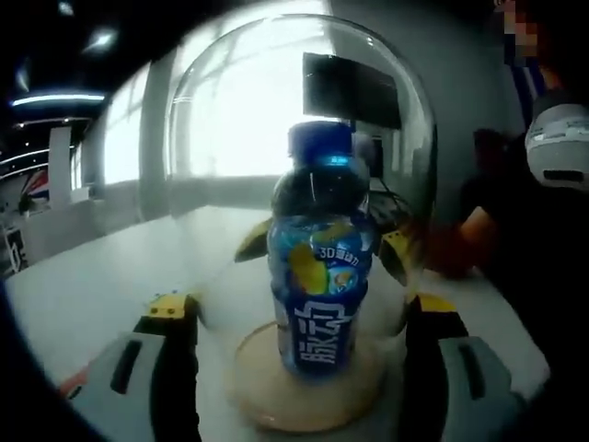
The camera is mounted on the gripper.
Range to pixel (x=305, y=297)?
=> 103 mm
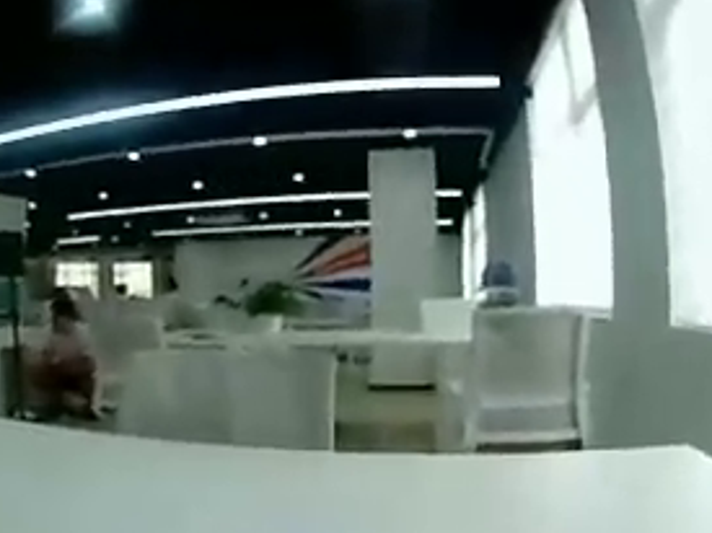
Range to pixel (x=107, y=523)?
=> 535 mm
